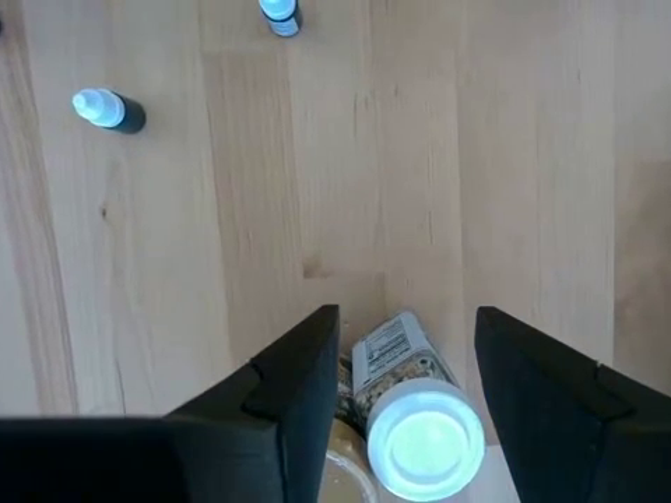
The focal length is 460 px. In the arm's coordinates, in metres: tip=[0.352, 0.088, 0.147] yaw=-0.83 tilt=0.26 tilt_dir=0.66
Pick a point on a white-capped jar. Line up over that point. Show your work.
White-capped jar: pixel (414, 421)
Spot straight below the gripper: (382, 253)
Error right in the picture ≈ 0.007 m
Error up in the picture ≈ -0.051 m
Picture right, in the arm's axes = (cos(yaw), sin(yaw)) = (cos(-0.83), sin(-0.83)) = (0.675, -0.738)
Picture up, in the arm's axes = (-sin(yaw), cos(yaw)) = (0.738, 0.675)
Move = error right × picture right + error up × picture up = 0.007 × (0.675, -0.738) + (-0.051) × (0.738, 0.675) = (-0.033, -0.040) m
New position = tip + move = (0.352, 0.088) + (-0.033, -0.040) = (0.319, 0.048) m
Distance to move = √((-0.033)² + (-0.040)²) = 0.052 m
Lined up to begin with (within 0.02 m)? 0.052 ≥ 0.02, so no
